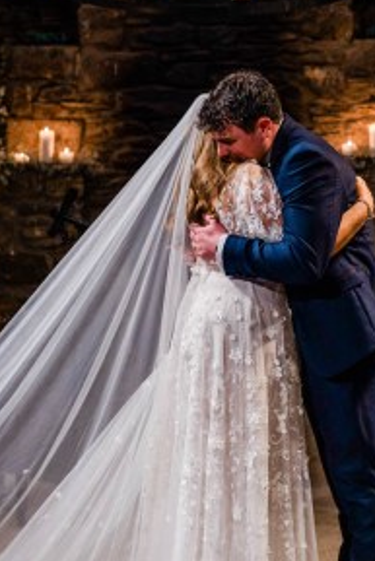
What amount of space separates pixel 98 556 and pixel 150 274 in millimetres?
807

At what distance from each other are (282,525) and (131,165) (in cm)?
551

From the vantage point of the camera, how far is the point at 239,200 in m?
2.95

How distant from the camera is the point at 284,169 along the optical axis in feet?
9.32

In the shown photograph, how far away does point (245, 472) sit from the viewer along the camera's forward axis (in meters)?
2.80

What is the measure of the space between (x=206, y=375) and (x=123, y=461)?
399 mm

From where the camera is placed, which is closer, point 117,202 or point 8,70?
point 117,202

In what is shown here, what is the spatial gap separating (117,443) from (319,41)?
5.63 m

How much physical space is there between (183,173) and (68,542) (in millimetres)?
1109

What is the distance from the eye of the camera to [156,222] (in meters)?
3.22

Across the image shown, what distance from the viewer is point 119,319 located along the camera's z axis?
124 inches

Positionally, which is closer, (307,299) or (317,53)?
(307,299)

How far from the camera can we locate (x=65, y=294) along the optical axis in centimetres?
322

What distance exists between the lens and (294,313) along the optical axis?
2901 mm

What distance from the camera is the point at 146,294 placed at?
318 cm

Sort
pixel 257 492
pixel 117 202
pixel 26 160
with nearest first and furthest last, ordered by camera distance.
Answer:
pixel 257 492 → pixel 117 202 → pixel 26 160

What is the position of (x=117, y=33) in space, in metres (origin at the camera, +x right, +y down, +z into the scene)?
(-0.54, -1.91, 8.09)

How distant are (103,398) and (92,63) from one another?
537cm

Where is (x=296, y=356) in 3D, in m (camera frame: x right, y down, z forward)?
(0.30, 0.21, 2.96)

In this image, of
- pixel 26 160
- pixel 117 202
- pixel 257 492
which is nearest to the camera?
pixel 257 492

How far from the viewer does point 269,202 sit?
2937mm

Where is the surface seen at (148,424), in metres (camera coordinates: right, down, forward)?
(-0.11, 0.40, 3.00)
